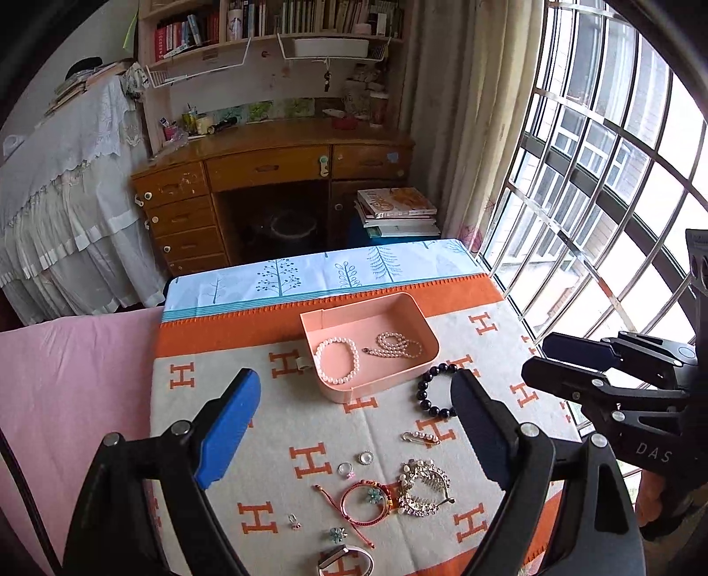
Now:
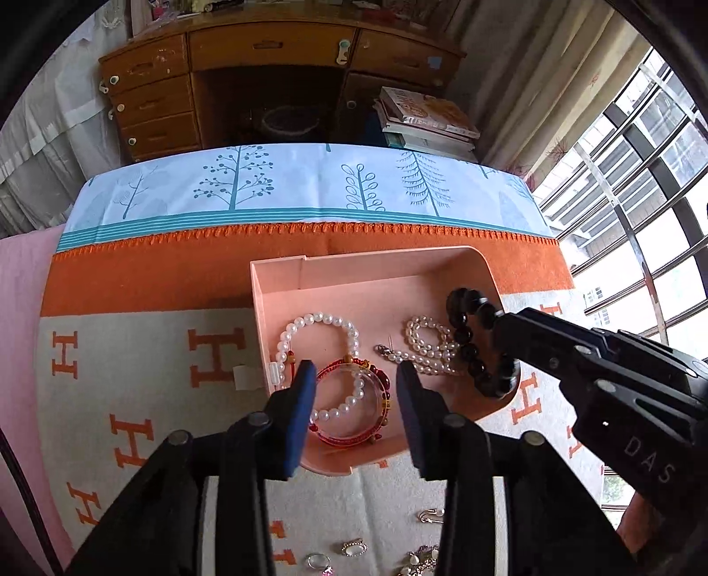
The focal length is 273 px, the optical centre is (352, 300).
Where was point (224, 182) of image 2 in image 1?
[272, 281]
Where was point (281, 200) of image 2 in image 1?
[306, 288]
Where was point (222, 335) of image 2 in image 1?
[287, 353]
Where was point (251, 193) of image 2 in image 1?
[289, 286]
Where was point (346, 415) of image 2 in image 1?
[351, 380]
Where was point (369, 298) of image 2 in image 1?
[357, 328]
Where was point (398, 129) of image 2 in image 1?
[375, 223]
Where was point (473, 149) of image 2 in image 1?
[435, 223]
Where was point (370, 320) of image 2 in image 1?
[359, 337]
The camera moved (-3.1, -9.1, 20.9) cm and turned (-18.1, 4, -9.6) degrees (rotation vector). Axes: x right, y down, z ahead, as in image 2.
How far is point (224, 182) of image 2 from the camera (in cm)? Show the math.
Same point in image 1: (272, 281)
Lens distortion: too large to triangulate
Depth ≈ 23.5 cm
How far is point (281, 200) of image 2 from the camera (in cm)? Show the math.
Same point in image 1: (306, 288)
Lens distortion: too large to triangulate
Depth ≈ 23.9 cm
